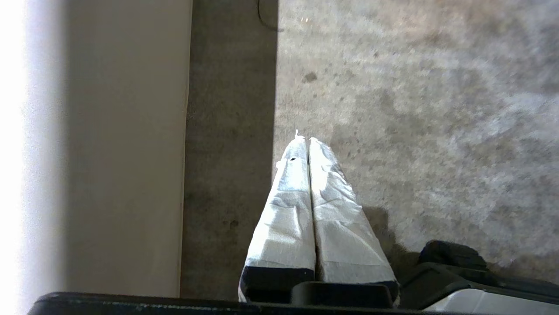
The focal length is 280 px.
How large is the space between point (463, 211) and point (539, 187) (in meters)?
0.165

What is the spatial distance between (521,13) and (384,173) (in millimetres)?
427

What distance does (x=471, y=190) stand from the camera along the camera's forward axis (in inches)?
22.80

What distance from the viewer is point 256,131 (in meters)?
0.570

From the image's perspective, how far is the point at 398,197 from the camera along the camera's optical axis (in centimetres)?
57.8

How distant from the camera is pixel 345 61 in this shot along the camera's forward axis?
56.8cm

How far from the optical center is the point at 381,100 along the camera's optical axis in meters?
0.571

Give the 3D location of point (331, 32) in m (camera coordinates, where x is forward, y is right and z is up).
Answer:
(0.566, 0.103, 0.264)

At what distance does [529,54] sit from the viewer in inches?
22.50

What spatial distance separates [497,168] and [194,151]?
623 millimetres

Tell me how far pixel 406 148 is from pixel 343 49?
0.238 metres

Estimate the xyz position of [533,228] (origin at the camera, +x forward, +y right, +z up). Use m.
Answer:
(0.583, 0.528, -0.134)

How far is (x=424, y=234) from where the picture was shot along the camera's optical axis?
58.1cm

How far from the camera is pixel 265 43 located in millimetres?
565

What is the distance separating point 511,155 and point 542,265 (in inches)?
9.36

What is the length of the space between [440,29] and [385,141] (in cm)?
25.4

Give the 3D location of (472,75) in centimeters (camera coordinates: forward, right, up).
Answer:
(57.2, 39.4, 18.0)

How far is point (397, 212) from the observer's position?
57.9 centimetres
